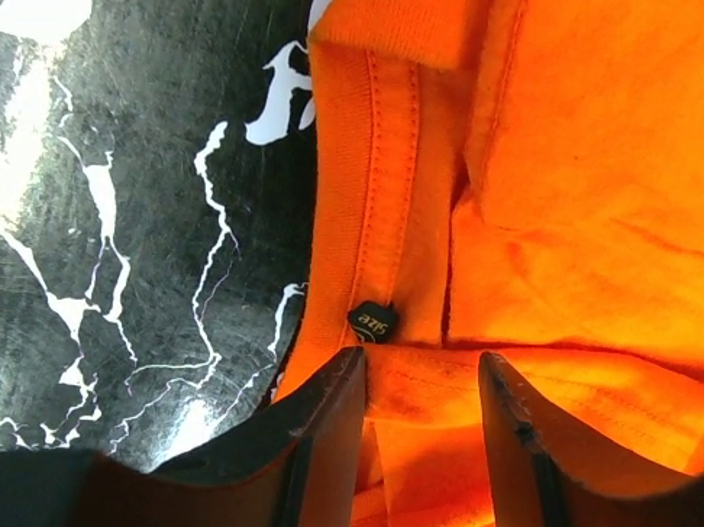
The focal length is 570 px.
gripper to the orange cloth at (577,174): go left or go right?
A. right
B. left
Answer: A. right
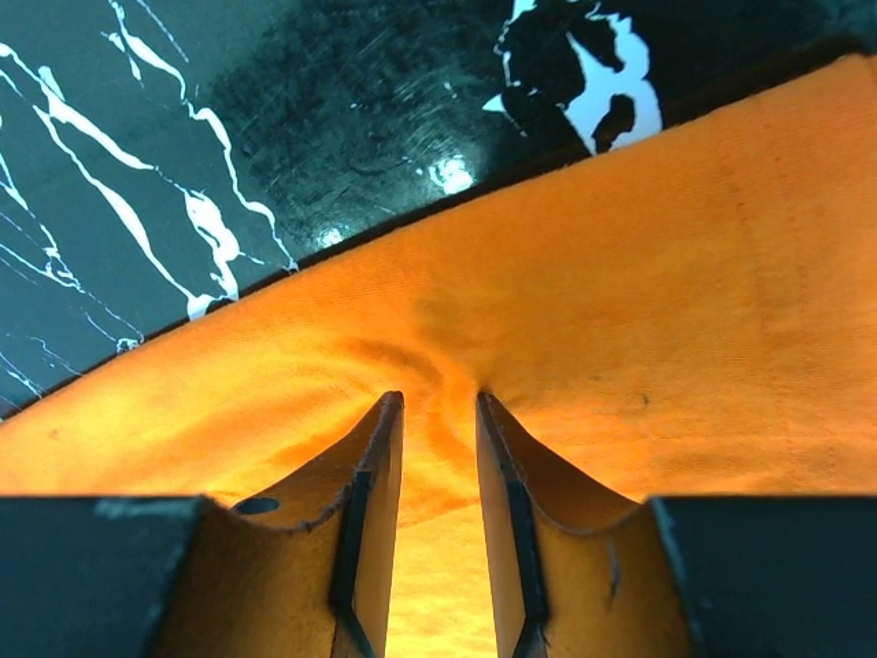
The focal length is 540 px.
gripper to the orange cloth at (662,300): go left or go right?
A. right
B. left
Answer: A. right
